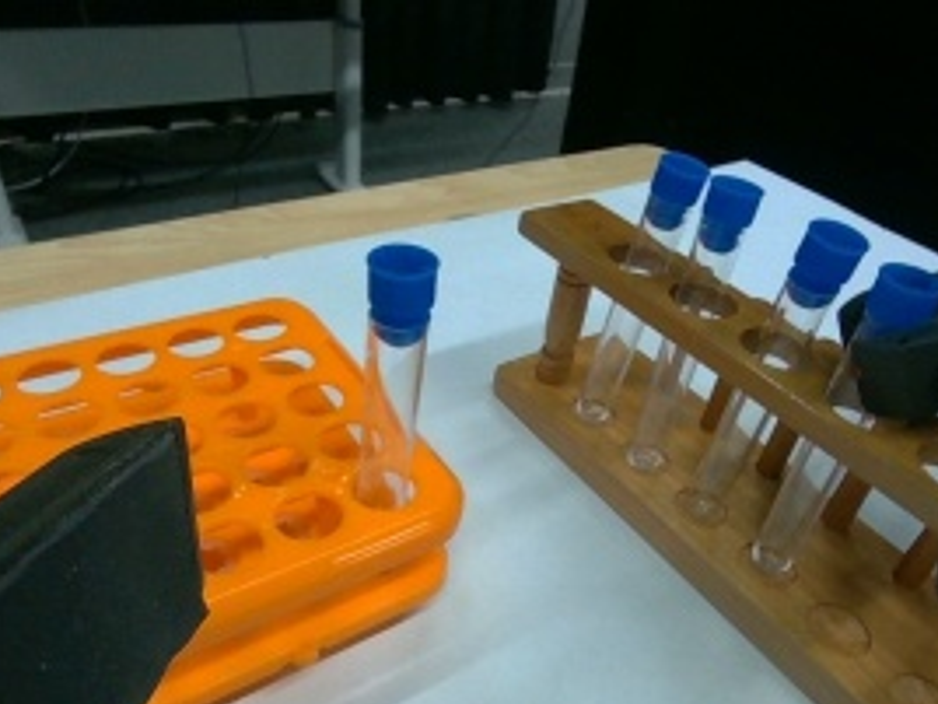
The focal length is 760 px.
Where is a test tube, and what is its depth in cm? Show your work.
Pixel: (400, 264)
Edges: (365, 373), (421, 377)
Size in pixels = √((421 − 365)² + (377 − 373)²) = 56 px
Real size ≈ 1.4 cm
Depth = focal length × real size / size in pixels = 760 × 1.4 / 56 = 19.0 cm
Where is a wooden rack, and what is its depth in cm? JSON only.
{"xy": [855, 628], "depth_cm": 24.0}
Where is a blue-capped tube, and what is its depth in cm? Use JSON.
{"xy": [908, 292], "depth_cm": 18.7}
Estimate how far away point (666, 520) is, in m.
0.266
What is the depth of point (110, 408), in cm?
22.6
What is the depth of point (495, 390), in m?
0.330
